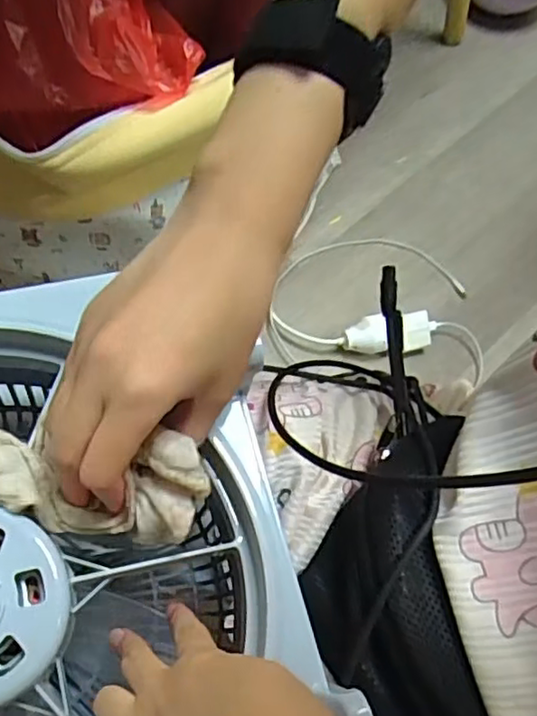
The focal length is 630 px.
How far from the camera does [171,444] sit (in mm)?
282

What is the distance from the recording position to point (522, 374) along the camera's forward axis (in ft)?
1.137

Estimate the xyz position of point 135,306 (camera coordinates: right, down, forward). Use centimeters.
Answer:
(-5.7, -1.8, 26.3)

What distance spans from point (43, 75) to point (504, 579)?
1.745 ft

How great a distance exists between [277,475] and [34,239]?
43.7cm

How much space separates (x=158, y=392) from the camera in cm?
25.5

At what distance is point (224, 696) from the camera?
19.9cm

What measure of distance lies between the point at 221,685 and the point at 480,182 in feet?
3.706

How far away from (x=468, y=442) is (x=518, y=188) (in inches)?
36.90

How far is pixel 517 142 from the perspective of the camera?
4.115ft

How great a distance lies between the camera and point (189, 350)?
260mm

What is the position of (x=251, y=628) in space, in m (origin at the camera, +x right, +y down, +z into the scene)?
(-0.009, 0.129, 0.281)

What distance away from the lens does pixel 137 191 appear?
645 mm

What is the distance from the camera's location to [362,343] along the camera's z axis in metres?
0.966

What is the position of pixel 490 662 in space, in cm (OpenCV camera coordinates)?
(11.1, 15.9, 32.0)

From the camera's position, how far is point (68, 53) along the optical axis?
0.571 meters
